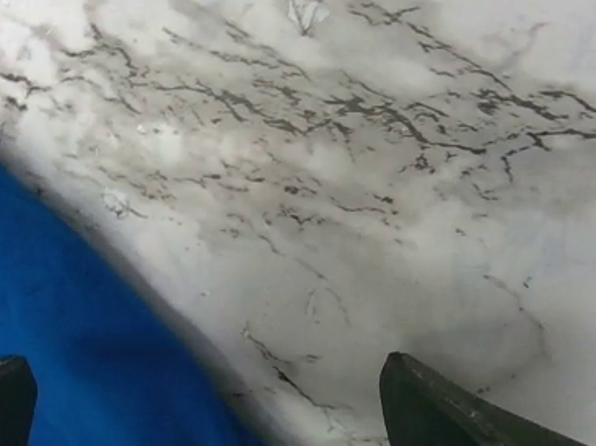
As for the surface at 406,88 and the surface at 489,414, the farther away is the surface at 406,88.
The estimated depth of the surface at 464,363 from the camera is 0.15 m.
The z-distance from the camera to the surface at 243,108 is 0.15 m.
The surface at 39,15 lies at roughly 0.16 m from the camera.
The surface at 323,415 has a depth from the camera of 0.16 m.
